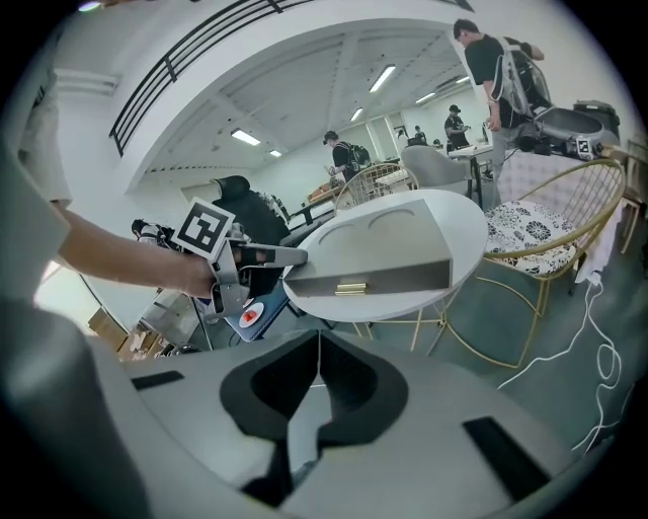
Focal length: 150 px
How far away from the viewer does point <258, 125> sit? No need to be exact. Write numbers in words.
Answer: two hundred sixty-eight centimetres
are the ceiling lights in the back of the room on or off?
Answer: The ceiling lights are on.
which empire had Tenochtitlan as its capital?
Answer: The Aztec Empire
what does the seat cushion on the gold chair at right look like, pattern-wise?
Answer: It's white with a dark floral-style print.
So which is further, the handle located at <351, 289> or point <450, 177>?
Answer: point <450, 177>
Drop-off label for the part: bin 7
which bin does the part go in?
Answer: Bin 7
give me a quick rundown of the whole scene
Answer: A fisheye view of a busy indoor workspace with a round white table in the middle and gold wire-frame chairs around it. An arm on the left reaches in with a gripper device, and several people stand in the background. There's a railing up above and a white cable on the floor at right.
